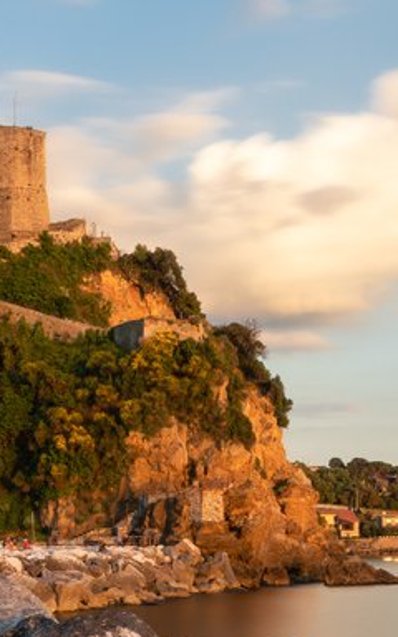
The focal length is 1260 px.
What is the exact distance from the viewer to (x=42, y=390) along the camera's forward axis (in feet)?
172

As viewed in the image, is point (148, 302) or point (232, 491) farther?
point (148, 302)

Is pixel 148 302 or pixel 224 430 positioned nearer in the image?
pixel 224 430

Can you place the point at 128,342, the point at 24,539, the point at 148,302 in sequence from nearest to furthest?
the point at 24,539, the point at 128,342, the point at 148,302

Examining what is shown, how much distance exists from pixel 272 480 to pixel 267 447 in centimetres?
176

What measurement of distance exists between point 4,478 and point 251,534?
34.7 feet

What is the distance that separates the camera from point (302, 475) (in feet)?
189

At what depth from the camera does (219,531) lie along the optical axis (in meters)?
47.6

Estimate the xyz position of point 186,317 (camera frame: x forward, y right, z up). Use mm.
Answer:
(64167, -641, 30)

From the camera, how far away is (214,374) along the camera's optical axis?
5268 centimetres

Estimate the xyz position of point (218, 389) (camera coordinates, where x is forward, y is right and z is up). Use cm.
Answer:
(5301, 80, -297)

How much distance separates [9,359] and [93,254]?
10.6m

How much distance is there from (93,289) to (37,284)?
160 inches

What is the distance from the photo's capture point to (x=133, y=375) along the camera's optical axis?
50819 millimetres

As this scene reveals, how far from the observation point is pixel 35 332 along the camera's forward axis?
184 feet

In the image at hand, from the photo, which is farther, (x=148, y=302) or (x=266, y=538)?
(x=148, y=302)

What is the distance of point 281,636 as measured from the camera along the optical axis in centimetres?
2886

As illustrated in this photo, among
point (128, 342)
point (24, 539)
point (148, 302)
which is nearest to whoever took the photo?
point (24, 539)

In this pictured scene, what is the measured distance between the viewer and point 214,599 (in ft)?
127

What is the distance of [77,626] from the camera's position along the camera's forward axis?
7257 millimetres

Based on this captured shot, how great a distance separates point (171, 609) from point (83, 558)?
4.17 m

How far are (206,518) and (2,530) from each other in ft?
27.6

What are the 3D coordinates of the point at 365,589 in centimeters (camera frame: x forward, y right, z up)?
(4803, 641, -1041)
